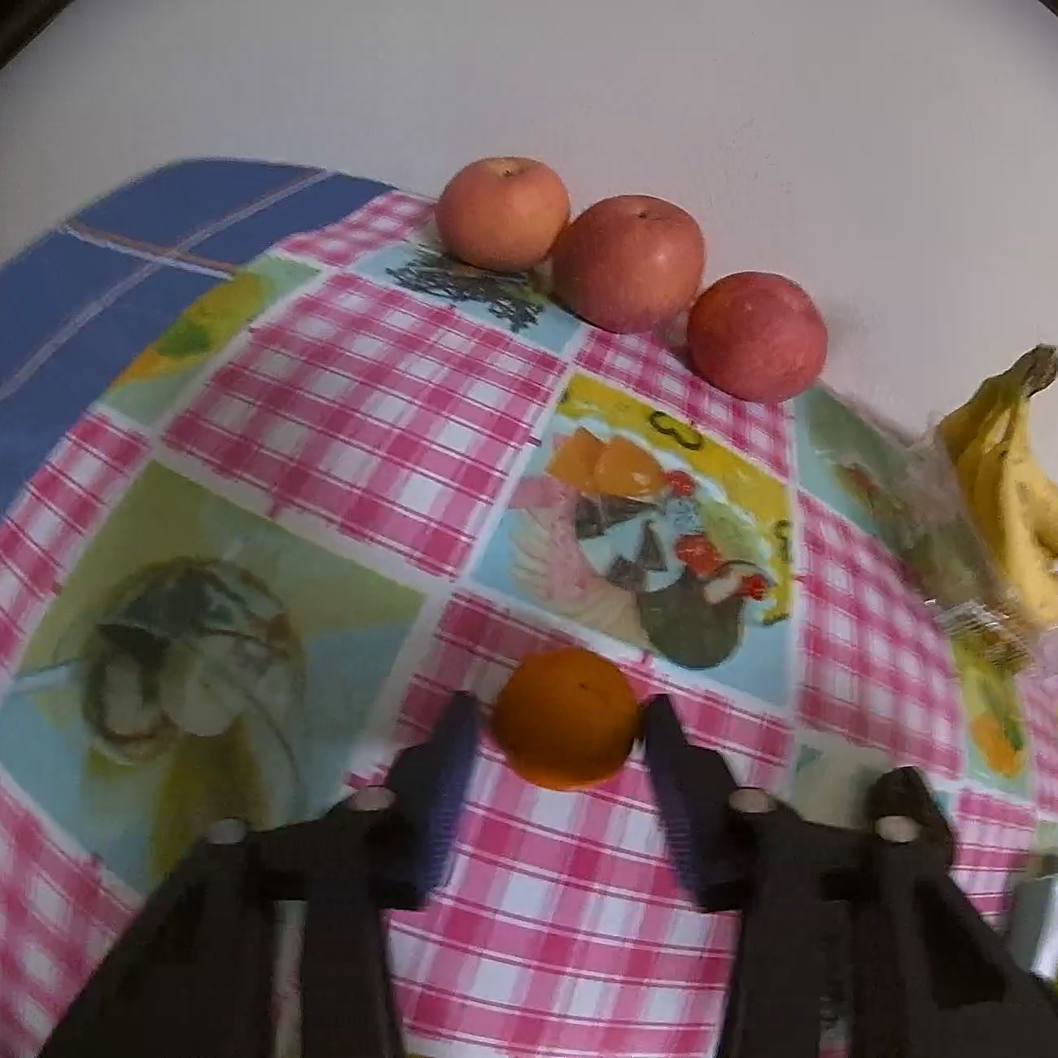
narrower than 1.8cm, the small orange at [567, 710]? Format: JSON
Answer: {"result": false}
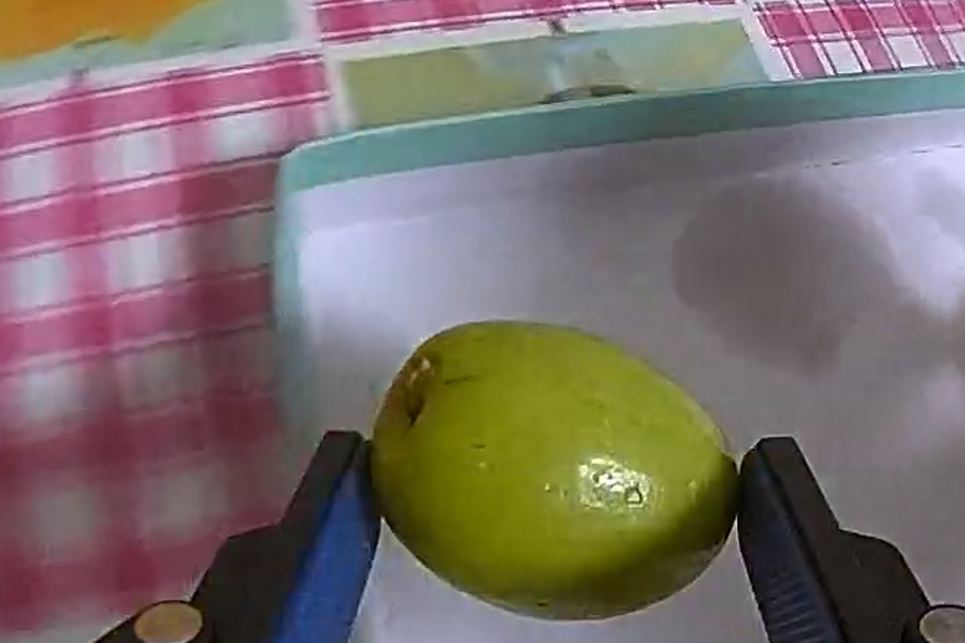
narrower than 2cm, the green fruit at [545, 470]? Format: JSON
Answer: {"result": false}
